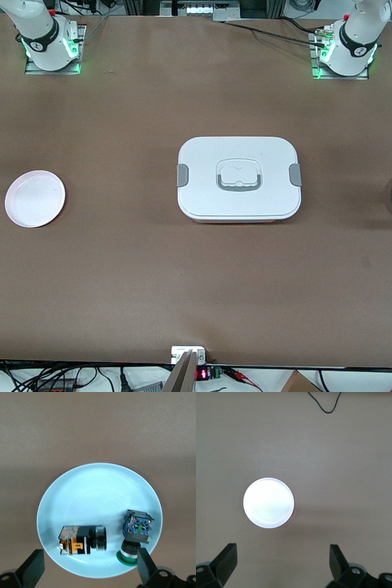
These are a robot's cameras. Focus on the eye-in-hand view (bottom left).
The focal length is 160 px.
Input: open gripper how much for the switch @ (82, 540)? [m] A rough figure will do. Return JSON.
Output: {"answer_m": 0.04}
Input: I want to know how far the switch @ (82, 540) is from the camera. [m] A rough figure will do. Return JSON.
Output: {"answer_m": 0.22}
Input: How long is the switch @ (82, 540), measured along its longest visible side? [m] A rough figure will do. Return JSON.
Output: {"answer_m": 0.07}
